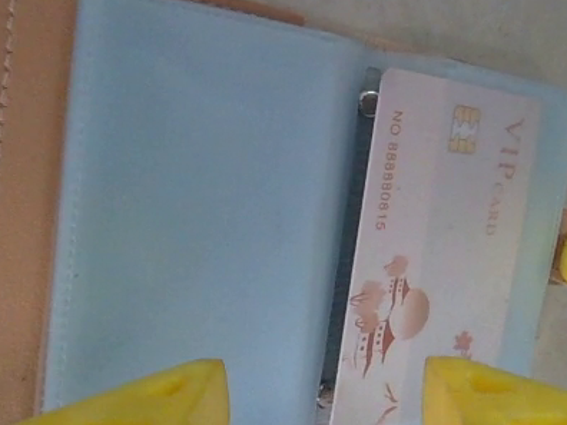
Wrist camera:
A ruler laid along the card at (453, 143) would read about 85 mm.
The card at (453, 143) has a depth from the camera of 134 mm.
